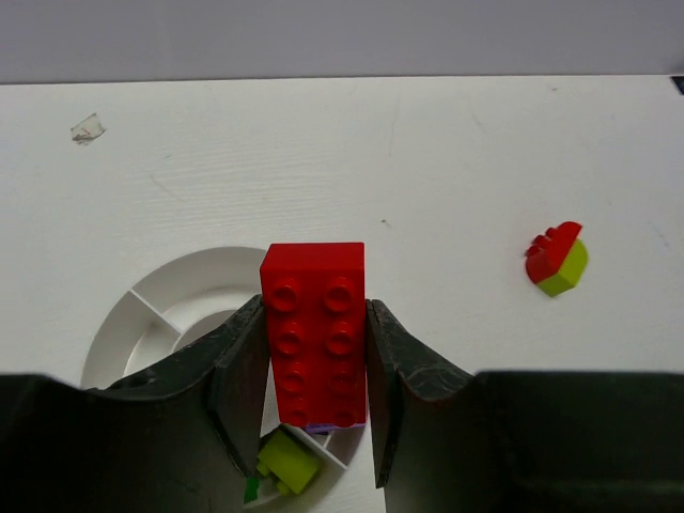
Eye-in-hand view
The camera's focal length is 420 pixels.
Camera distance of pixel 485,70, in inches?
Answer: Its depth is about 18.7 in.
Is the distance from the camera to pixel 137,350 greater than the distance to pixel 490,264? Write 1 for yes and 0 for no.
Answer: 0
Straight-line distance, pixel 490,264 to pixel 353,368, in inches?
Answer: My estimate is 11.3 in.
